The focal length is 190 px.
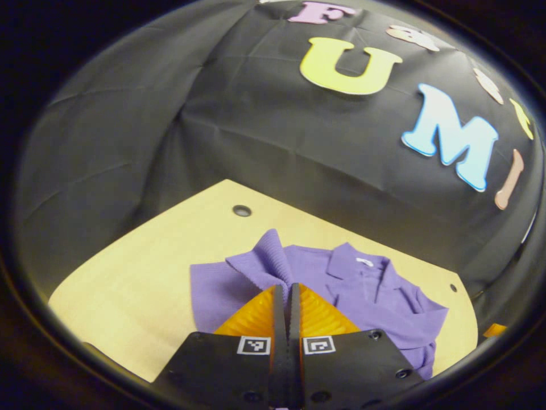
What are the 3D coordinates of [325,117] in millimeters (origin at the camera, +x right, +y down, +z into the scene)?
(148, -291, 460)

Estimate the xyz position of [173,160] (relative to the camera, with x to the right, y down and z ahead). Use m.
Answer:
(-0.505, -0.256, 0.799)

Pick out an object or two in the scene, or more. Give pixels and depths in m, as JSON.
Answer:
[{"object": "sleeve", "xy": [267, 259], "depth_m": 0.187}]

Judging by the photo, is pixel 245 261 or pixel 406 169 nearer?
pixel 245 261

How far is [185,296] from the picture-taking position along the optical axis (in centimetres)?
24.6

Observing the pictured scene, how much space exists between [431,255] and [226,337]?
27.92 inches

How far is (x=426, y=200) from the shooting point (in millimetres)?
395

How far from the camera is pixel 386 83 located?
31.7 centimetres

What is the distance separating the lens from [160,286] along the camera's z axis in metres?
0.24

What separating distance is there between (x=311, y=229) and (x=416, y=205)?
336 millimetres

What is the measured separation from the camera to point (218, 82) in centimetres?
55.4

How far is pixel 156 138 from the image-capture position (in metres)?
0.64

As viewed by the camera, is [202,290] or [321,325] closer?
[321,325]

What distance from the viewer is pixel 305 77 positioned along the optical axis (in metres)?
0.42

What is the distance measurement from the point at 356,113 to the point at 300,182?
1.029ft

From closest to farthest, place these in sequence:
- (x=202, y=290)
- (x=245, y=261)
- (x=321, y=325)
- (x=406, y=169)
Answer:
(x=321, y=325), (x=245, y=261), (x=202, y=290), (x=406, y=169)

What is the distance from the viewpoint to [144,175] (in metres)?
0.69

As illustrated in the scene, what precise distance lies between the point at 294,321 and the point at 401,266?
58.6cm
